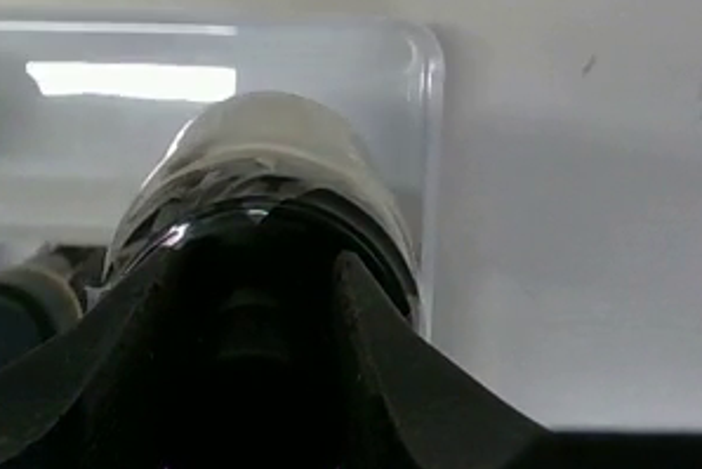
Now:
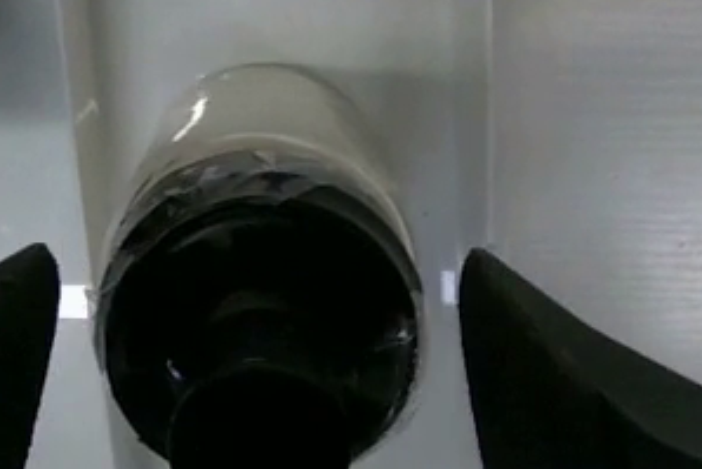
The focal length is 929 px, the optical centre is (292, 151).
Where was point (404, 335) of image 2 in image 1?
moved
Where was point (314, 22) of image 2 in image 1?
hidden
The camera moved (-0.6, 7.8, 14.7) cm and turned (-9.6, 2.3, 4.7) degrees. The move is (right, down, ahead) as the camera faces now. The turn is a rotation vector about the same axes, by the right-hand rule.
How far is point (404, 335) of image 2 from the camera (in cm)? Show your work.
Same point in image 1: it moved, so can't triangulate
Depth by eye: about 15.2 cm
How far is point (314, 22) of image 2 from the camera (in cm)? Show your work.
Same point in image 1: hidden, so can't triangulate
Depth by eye: about 25.4 cm
